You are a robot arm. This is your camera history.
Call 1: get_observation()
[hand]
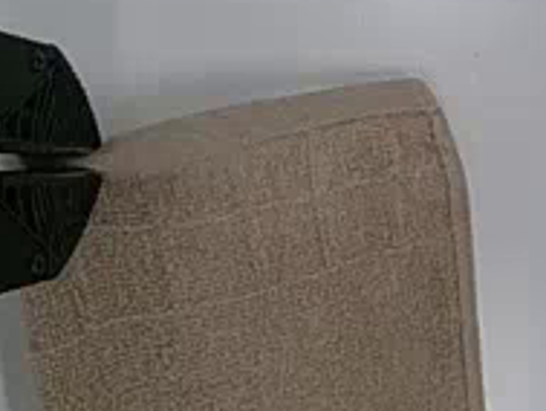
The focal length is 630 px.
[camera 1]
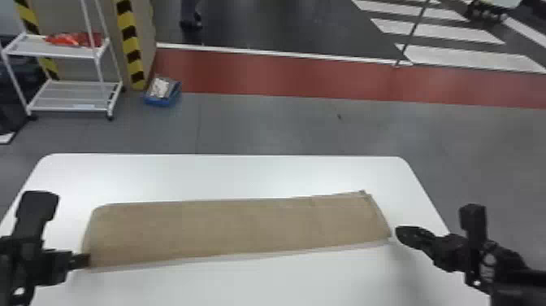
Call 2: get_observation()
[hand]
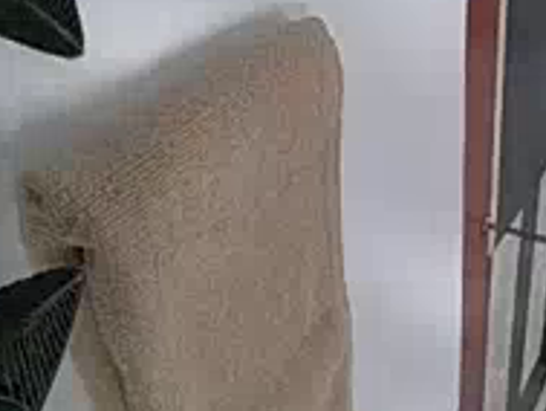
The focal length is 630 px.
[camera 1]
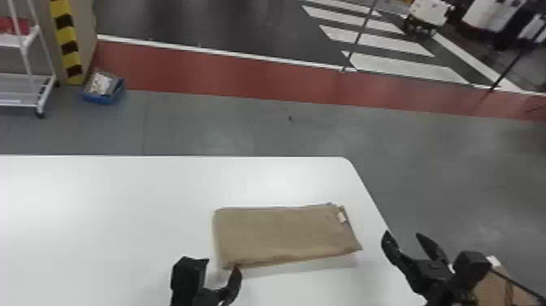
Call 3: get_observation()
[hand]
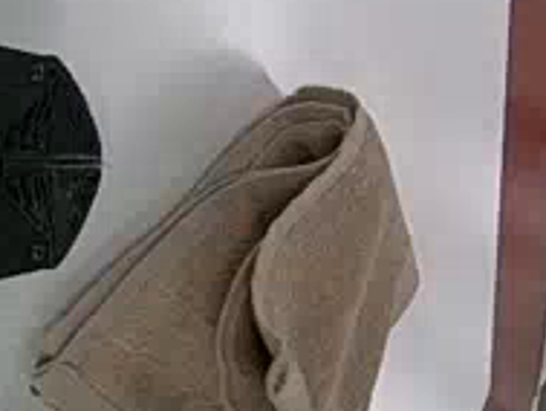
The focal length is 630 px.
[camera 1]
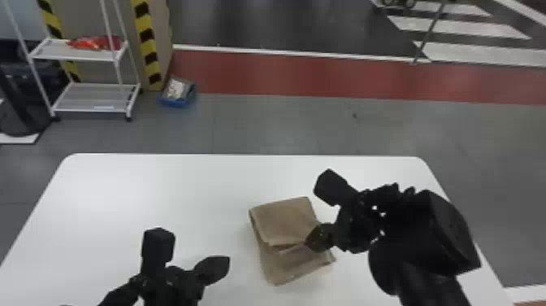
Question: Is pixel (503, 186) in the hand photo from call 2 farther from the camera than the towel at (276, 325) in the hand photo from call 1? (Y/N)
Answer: Y

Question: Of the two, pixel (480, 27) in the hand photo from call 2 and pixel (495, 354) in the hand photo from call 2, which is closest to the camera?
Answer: pixel (480, 27) in the hand photo from call 2

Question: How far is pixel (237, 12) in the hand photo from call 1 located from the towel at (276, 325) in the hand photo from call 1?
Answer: 116 millimeters

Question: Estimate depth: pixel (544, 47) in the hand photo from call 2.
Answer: 3695 millimeters

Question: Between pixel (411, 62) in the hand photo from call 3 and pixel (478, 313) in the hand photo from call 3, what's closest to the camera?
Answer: pixel (411, 62) in the hand photo from call 3

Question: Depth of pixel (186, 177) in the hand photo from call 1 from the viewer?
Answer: 217 millimeters

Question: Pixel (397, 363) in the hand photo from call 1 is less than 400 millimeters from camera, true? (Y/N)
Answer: Y

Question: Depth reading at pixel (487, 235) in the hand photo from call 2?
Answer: 3578 millimeters

